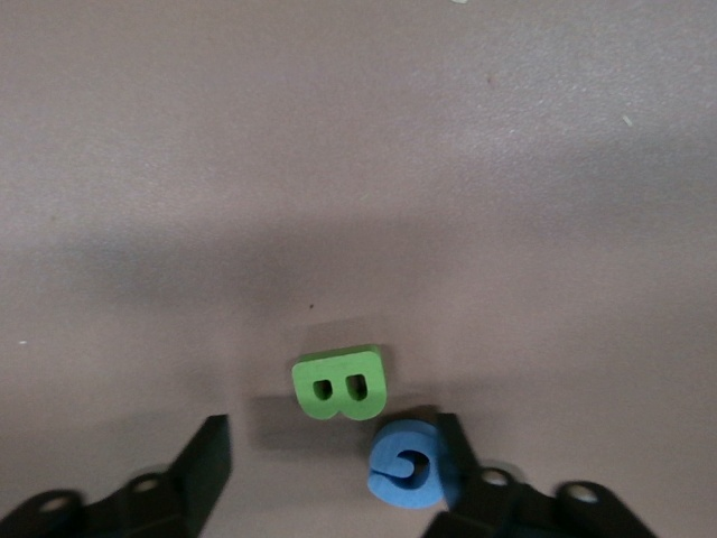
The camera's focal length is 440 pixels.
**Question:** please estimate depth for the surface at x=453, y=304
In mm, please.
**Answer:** The surface at x=453, y=304 sits about 150 mm away.

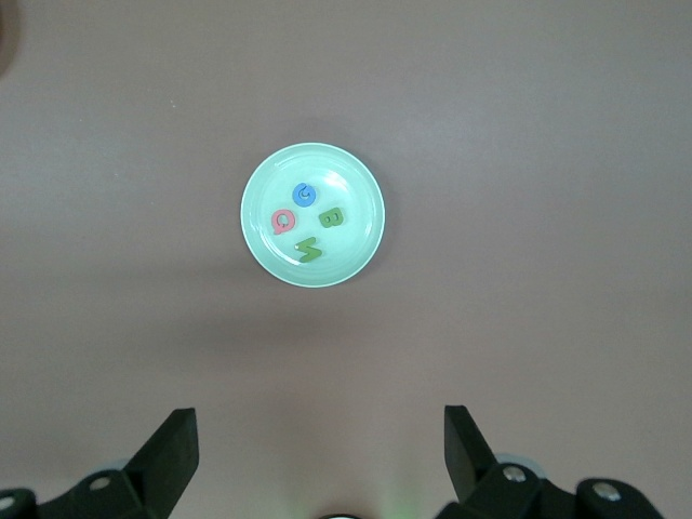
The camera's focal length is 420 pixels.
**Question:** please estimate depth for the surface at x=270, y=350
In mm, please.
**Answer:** The surface at x=270, y=350 sits about 635 mm away.

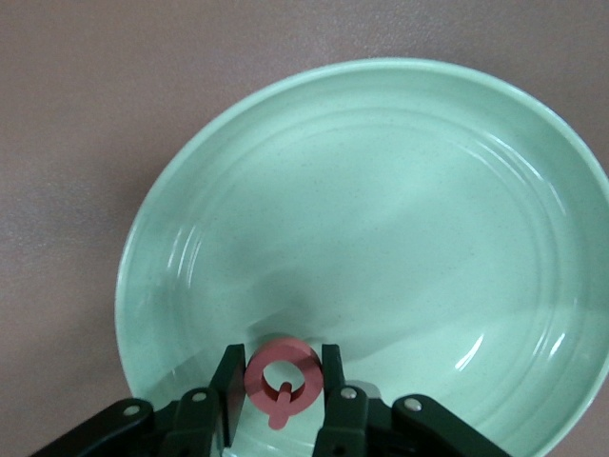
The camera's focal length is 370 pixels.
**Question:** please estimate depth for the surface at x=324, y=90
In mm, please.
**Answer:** The surface at x=324, y=90 sits about 124 mm away.

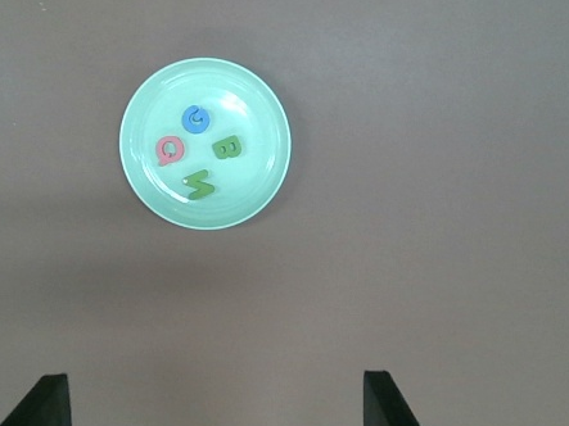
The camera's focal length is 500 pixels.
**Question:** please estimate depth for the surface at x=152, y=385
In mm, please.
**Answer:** The surface at x=152, y=385 sits about 648 mm away.

